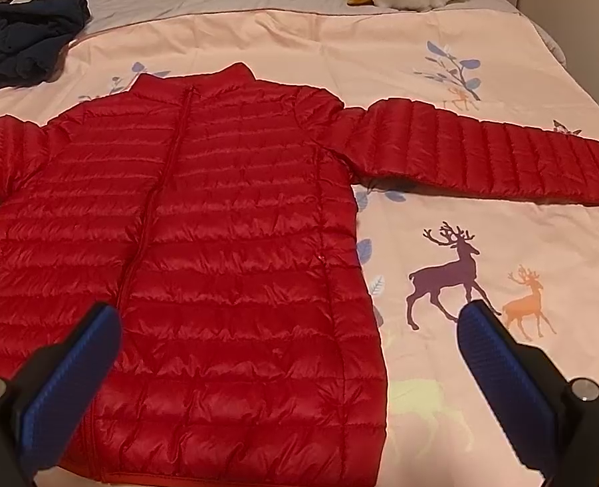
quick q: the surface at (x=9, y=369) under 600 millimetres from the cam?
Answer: Yes
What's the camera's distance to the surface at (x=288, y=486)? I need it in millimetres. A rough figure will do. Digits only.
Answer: 224
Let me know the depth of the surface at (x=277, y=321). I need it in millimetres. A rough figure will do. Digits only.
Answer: 309
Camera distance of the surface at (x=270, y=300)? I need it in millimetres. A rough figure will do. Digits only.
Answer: 328
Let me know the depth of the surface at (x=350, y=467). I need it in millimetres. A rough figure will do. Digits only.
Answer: 230
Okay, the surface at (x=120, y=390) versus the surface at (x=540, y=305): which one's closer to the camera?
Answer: surface at (x=120, y=390)
